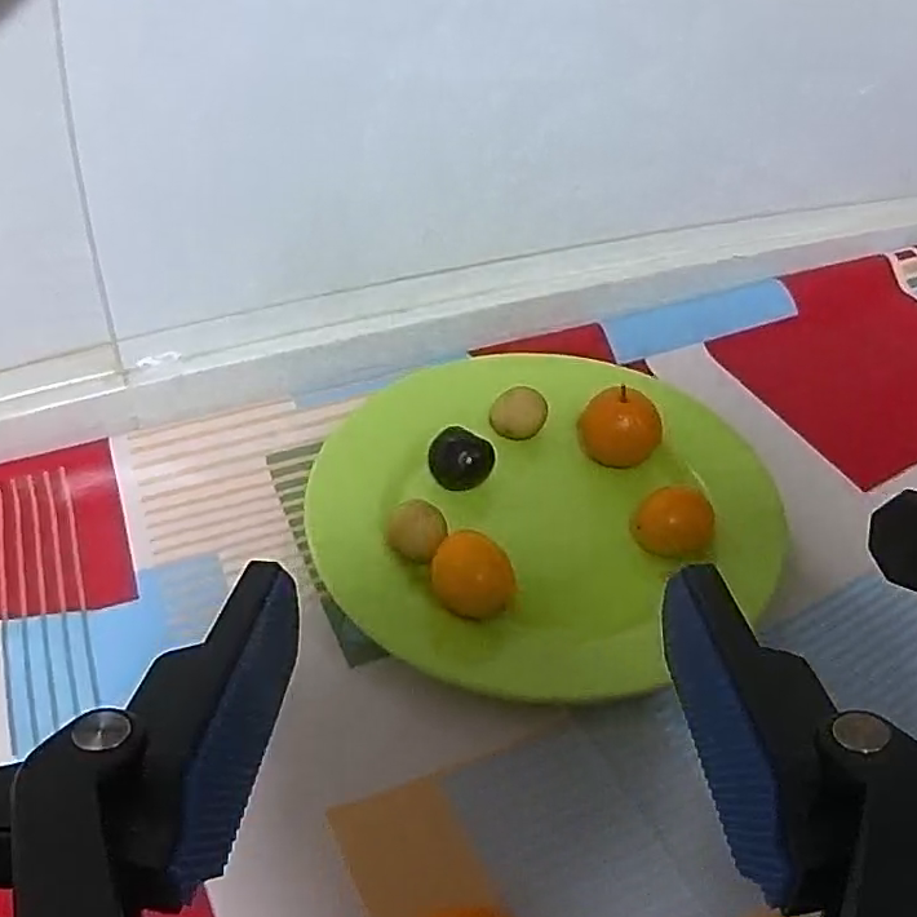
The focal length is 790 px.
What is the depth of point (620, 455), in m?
0.383
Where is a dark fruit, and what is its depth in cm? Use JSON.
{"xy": [457, 459], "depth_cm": 36.6}
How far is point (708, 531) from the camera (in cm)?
33.7
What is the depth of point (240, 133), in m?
0.345
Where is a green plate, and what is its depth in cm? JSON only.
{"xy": [579, 633], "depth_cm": 30.7}
